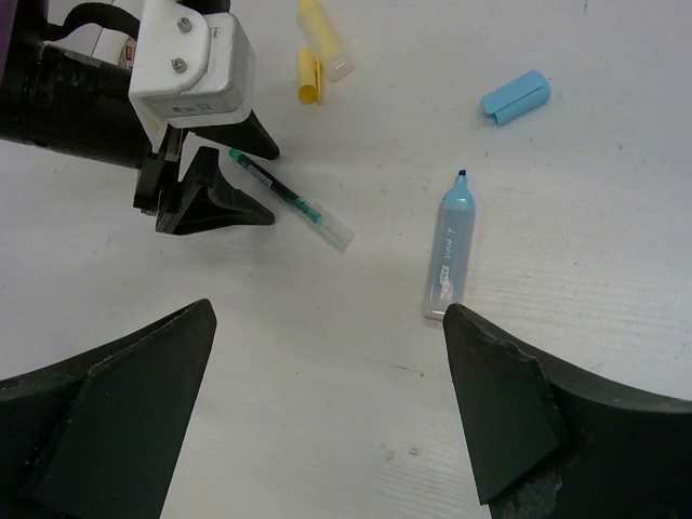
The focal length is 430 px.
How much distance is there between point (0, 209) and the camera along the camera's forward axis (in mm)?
467

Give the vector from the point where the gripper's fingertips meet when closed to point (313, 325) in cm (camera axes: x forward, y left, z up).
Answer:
(16.2, 1.8, -2.7)

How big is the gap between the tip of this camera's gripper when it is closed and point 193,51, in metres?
0.124

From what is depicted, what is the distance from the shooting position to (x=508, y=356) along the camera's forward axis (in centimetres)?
9.5

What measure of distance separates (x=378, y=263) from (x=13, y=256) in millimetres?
399

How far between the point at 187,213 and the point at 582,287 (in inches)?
10.16

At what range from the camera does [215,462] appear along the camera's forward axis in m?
0.312

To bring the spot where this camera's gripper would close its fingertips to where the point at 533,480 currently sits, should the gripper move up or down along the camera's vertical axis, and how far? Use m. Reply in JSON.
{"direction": "down", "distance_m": 0.025}

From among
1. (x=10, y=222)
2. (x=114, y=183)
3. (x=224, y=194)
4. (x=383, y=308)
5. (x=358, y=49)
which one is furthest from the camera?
(x=10, y=222)

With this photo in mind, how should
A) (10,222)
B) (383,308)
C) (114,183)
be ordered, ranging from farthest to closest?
(10,222)
(114,183)
(383,308)

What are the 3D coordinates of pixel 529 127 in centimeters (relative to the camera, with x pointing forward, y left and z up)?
(29.0, -12.6, 9.6)

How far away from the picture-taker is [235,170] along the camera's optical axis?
36.8 centimetres

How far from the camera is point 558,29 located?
29.9cm

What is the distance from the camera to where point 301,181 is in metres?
0.343

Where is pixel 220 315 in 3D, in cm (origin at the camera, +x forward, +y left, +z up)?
(34.0, 10.1, -4.0)

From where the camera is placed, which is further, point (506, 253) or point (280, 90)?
point (280, 90)

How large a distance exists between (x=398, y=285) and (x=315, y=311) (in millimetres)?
65

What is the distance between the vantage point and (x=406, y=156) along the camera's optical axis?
0.317 metres

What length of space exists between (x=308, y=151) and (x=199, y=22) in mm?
174

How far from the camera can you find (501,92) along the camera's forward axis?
28.7 cm

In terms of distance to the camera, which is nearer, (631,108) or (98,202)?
(631,108)

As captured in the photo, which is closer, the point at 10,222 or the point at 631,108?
the point at 631,108

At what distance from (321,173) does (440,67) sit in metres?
0.122

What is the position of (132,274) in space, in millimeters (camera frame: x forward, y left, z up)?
(381, 194, -7)

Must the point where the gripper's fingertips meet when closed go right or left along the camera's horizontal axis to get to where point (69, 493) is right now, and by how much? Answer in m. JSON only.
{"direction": "left", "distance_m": 0.043}

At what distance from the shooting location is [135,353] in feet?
0.313

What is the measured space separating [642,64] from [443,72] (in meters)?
0.130
